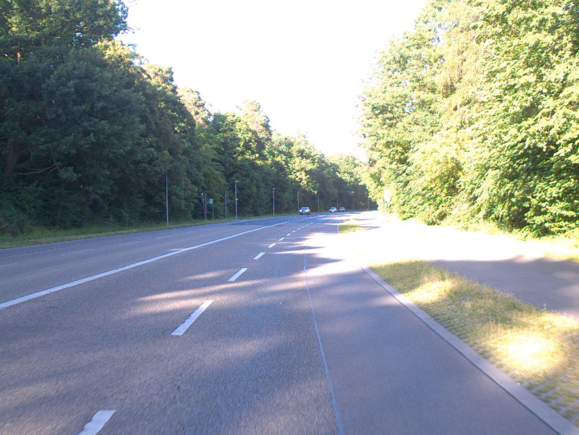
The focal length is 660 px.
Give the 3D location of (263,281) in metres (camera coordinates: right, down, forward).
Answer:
(-0.54, 1.27, 13.74)

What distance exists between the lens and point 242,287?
12.9 m

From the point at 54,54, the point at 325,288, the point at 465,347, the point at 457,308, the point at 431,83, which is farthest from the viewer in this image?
the point at 431,83

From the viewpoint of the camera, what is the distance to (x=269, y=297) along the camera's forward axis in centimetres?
1153

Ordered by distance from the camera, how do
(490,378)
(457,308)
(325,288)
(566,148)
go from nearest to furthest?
(490,378)
(457,308)
(325,288)
(566,148)

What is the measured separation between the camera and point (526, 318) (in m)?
8.97

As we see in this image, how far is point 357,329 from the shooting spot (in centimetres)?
845

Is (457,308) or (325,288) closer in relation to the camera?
(457,308)

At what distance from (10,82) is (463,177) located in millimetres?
25224

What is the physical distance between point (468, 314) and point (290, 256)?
38.0 ft

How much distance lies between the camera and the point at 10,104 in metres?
42.4

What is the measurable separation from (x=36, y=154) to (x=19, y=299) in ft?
92.3

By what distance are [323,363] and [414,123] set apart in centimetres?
5079

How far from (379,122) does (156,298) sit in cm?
4851

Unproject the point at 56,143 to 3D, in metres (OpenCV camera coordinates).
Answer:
(-13.12, -3.94, 37.16)

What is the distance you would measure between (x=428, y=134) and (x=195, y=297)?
40.7 metres

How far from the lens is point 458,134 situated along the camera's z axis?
136 feet

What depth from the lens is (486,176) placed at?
104 ft

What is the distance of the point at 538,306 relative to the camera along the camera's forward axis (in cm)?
1016

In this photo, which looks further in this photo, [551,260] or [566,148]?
[566,148]

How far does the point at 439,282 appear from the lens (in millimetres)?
13480

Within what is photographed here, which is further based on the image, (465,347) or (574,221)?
(574,221)

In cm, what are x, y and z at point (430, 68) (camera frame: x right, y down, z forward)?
(1309, -1321, 6119)
